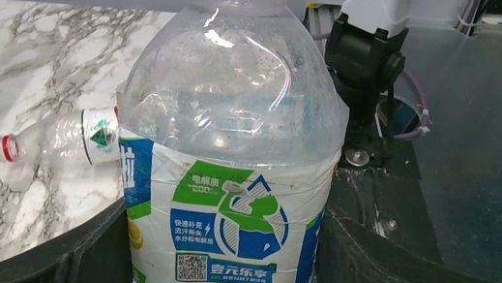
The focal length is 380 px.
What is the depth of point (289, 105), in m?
0.100
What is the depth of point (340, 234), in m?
0.105
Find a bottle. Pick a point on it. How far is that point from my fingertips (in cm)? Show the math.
Where the fingertips would meet: at (227, 205), depth ~ 14.9 cm
Bottle: at (233, 114), depth ~ 9.9 cm
Forward = object depth - fingertip depth = 9.9 - 14.9 = -5.0 cm
Right of the fingertips ~ 0.4 cm
Down from the fingertips ~ -3.0 cm
Total distance = sqrt(forward**2 + right**2 + down**2) = sqrt((-5.0)**2 + 0.4**2 + (-3.0)**2) = 5.8 cm
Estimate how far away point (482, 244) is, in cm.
41.2
